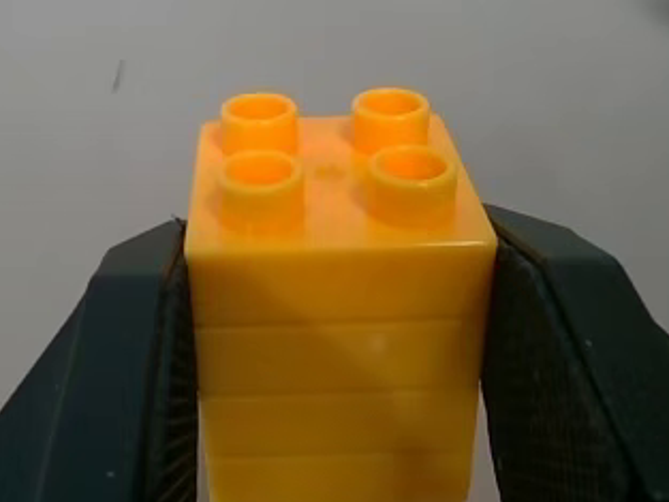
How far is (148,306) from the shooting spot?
0.075 metres

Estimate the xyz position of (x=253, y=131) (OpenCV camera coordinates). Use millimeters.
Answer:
(-10, -14, 98)

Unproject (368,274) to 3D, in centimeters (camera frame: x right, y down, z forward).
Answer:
(0.3, 0.2, 8.6)

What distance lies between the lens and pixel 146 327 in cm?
7.2

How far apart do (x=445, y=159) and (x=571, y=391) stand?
0.101ft

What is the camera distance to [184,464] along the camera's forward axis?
7.7cm

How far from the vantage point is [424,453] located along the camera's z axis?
10.1 cm

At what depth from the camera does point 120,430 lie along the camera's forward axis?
2.48 inches

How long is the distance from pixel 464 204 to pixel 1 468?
53mm

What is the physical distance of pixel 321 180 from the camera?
95 mm

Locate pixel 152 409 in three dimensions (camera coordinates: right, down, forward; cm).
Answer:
(-1.4, 1.2, 6.6)

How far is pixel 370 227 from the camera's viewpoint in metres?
0.088

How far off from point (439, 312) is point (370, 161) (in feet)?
0.057

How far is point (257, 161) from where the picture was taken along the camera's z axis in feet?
0.298

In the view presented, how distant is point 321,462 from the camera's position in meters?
0.101

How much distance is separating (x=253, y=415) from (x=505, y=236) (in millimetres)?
34
